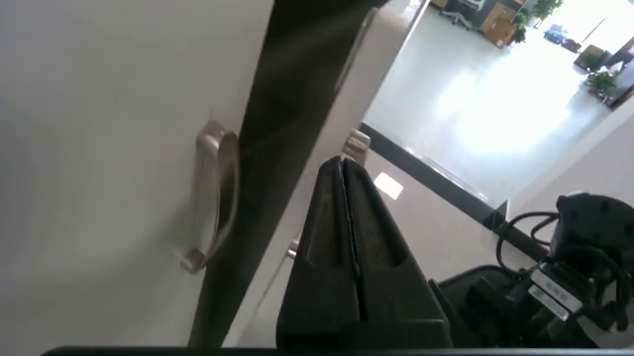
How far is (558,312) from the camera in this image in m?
0.243

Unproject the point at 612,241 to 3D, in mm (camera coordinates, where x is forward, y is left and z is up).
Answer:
(254, -236, -47)

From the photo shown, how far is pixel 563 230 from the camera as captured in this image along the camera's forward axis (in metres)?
0.280

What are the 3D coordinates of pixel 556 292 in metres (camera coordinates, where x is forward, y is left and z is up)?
(0.242, -0.182, -0.083)

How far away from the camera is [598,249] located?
10.07 inches

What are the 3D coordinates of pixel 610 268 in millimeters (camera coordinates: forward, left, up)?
(252, -232, -68)

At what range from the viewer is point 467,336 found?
11.61 inches

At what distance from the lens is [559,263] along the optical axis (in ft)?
0.874

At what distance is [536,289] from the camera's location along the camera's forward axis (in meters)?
0.251

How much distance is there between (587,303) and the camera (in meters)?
0.234

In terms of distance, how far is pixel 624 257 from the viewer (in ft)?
0.818

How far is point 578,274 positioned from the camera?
0.259m

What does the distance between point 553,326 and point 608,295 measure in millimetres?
53
